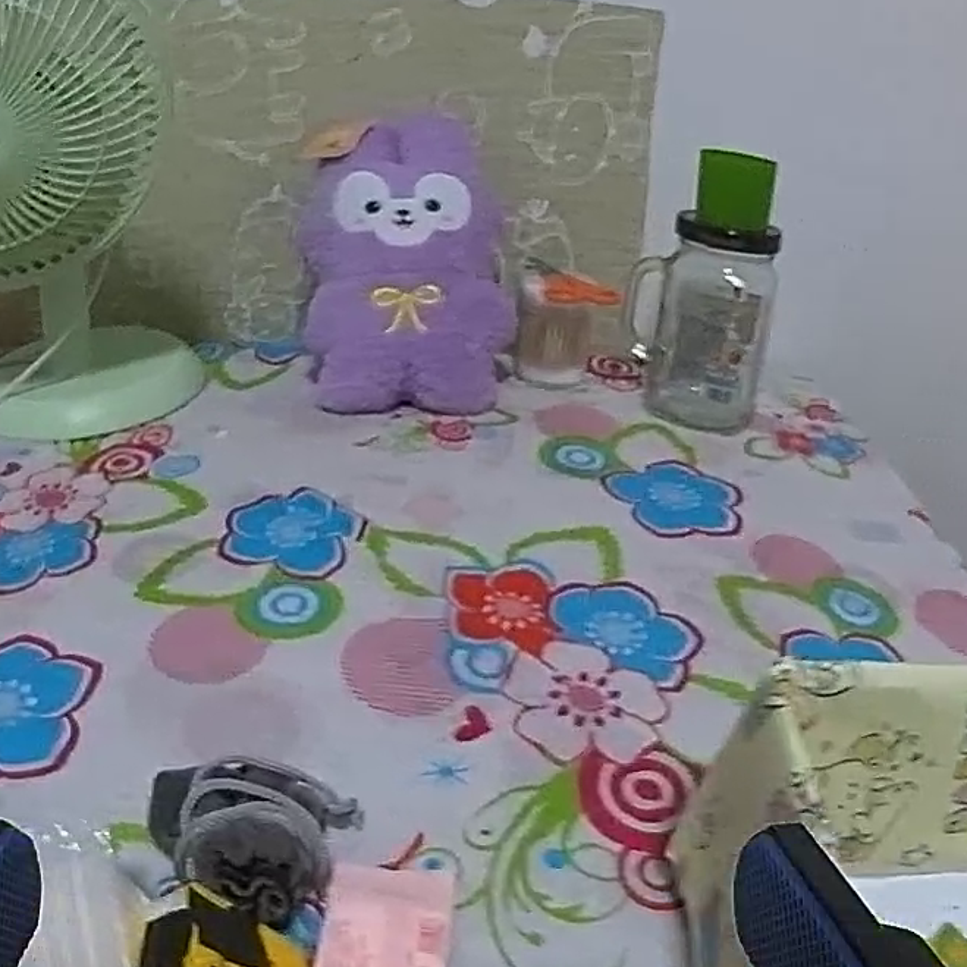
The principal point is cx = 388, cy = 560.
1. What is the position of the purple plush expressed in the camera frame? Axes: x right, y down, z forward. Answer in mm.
(14, -205, 561)
